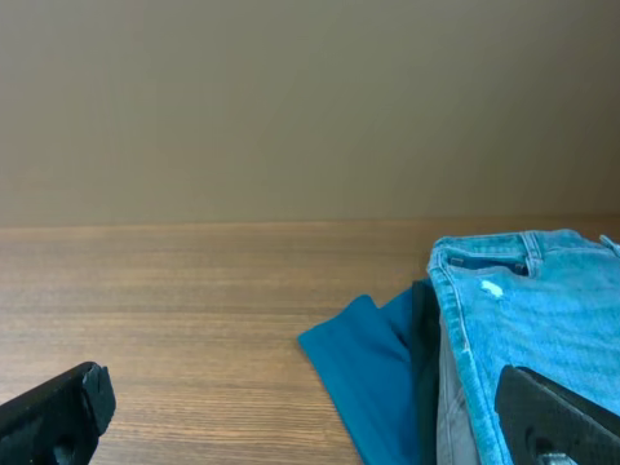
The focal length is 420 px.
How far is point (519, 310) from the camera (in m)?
0.35
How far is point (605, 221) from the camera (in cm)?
59.0
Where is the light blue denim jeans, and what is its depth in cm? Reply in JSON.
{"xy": [571, 308], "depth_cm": 34.8}
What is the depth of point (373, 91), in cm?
54.3
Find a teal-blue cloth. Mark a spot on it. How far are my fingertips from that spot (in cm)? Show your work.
Where the fingertips would meet: pixel (304, 385), depth ≈ 9.5 cm
Teal-blue cloth: pixel (355, 346), depth ≈ 36.3 cm
Forward = object depth - fingertip depth = 36.3 - 9.5 = 26.8 cm
Right of the fingertips ≈ 4.4 cm
Down from the fingertips ≈ 6.5 cm
Distance = sqrt(forward^2 + right^2 + down^2) = sqrt(26.8^2 + 4.4^2 + 6.5^2) = 27.9 cm
